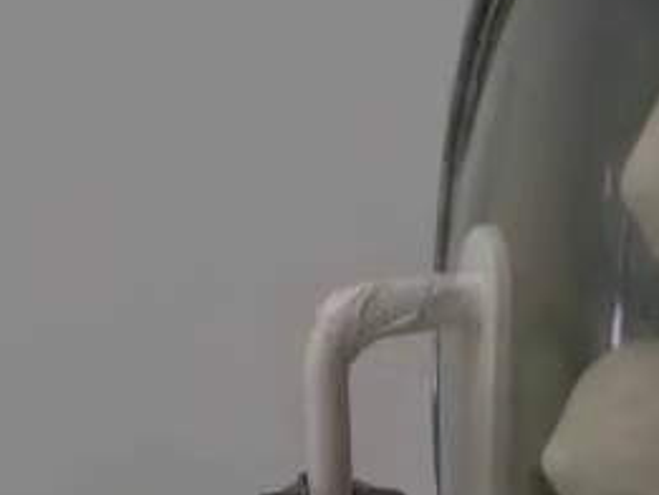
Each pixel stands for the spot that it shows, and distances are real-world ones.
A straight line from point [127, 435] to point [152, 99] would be 7.9 inches long.
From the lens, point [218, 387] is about 19.1 inches away.
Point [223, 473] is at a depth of 18.8 inches.
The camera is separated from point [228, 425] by 19.0 inches.
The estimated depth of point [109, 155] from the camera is 19.5 inches.
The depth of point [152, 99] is 19.8 inches.
